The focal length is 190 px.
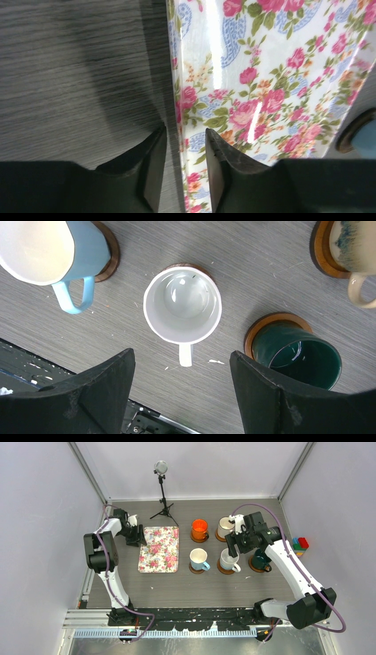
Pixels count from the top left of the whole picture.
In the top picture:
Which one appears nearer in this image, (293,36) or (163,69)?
(163,69)

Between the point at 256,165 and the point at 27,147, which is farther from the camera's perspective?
the point at 27,147

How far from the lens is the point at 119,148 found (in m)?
0.145

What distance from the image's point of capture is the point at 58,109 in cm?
11.2

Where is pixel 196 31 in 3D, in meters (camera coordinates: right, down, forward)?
(0.005, -0.047, 0.119)

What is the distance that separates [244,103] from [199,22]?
0.084 metres

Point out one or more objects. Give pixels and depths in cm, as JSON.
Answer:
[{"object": "table", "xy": [67, 66], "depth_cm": 10.2}, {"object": "tray", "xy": [274, 66], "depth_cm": 16.2}]

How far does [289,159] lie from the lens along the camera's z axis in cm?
3.5

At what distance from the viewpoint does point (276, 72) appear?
0.166 meters

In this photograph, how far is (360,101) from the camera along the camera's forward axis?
0.271 m

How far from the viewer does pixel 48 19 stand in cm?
8.8

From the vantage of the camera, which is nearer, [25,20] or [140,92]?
[25,20]

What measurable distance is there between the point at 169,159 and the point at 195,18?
118 mm

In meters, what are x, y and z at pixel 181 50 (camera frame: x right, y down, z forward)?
(-0.004, -0.037, 0.121)

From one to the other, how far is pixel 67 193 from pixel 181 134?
128 millimetres

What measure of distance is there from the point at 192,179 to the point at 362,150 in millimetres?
280

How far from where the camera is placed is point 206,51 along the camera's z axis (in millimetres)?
128

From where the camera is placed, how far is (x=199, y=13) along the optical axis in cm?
11.4
